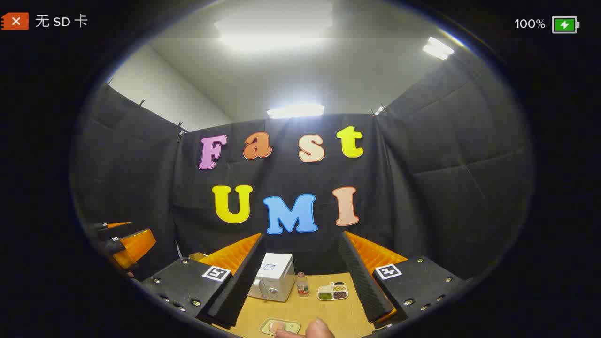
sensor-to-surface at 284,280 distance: 511 mm
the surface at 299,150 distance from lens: 1026 mm
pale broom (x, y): no pale broom in view
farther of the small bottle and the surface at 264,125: the surface at 264,125
